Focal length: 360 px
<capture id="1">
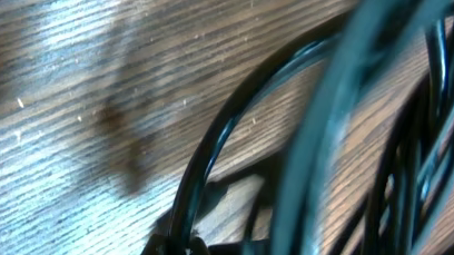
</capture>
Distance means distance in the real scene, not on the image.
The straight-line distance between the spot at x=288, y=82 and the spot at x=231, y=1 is 50mm.
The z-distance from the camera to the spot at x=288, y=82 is 173mm.
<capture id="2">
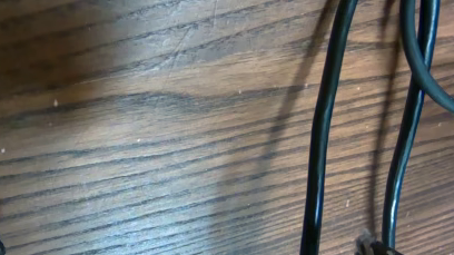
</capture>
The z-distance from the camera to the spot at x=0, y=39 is 84mm.
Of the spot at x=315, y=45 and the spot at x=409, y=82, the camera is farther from the spot at x=409, y=82.
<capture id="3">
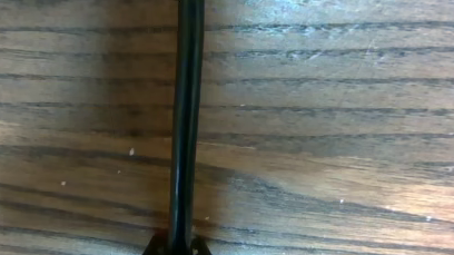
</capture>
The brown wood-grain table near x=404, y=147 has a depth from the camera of 95mm.
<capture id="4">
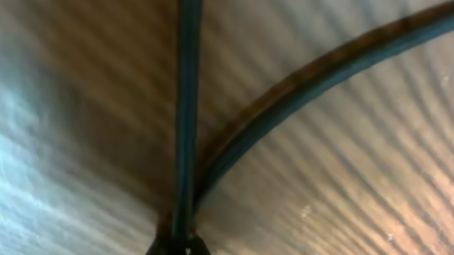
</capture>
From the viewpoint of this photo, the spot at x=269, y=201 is 94mm away.
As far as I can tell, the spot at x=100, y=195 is 83mm from the camera.
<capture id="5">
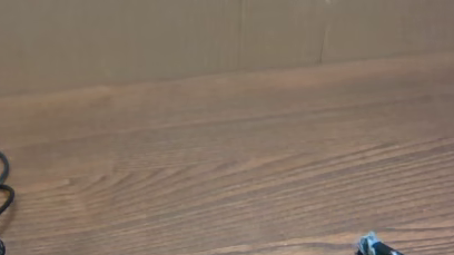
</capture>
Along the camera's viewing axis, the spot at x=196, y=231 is 320mm out.
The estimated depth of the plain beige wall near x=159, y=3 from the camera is 554mm.
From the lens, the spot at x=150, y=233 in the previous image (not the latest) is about 92mm away.
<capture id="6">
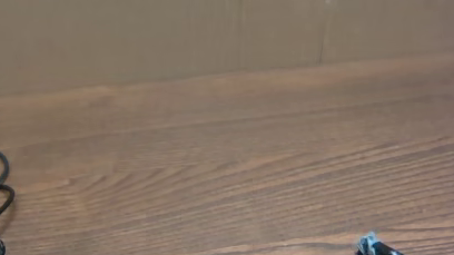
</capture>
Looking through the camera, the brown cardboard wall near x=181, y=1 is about 560mm away.
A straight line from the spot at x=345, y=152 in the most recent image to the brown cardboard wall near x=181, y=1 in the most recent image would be 331mm long.
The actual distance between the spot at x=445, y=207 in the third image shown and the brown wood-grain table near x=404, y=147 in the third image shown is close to 22mm.
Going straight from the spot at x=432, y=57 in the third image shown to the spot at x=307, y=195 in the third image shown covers 43mm.
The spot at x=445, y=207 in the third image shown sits 101mm from the camera.
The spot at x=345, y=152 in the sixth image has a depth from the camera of 429mm.
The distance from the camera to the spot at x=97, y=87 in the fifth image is 589mm.
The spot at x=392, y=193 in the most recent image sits 370mm from the camera.
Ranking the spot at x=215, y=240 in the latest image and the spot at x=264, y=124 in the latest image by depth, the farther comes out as the spot at x=264, y=124 in the latest image.
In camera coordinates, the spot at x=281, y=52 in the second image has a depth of 117mm.
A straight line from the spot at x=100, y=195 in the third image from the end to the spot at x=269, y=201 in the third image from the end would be 42mm long.
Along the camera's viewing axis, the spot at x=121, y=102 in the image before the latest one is 542mm out.
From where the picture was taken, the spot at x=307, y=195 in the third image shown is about 96mm away.
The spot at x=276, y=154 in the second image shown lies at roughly 129mm from the camera.
